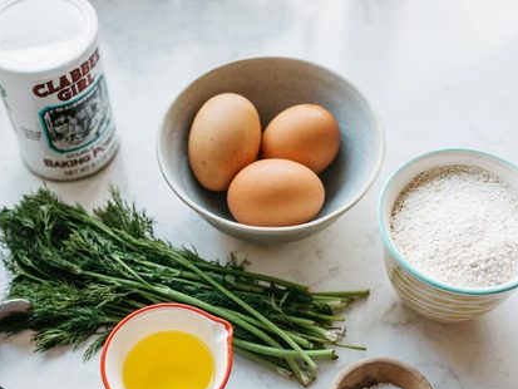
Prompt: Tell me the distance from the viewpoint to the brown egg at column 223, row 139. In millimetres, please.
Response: approx. 658 millimetres

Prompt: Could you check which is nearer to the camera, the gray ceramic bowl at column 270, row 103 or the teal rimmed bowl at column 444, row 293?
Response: the teal rimmed bowl

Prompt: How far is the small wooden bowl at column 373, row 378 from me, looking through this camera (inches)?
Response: approx. 24.8 inches

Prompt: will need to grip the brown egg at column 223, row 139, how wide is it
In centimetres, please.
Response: approx. 4.2 centimetres

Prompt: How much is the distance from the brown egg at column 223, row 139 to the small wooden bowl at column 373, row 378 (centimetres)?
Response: approx. 16.4 centimetres

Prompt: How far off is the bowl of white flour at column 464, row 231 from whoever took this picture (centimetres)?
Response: approx. 62.0 centimetres

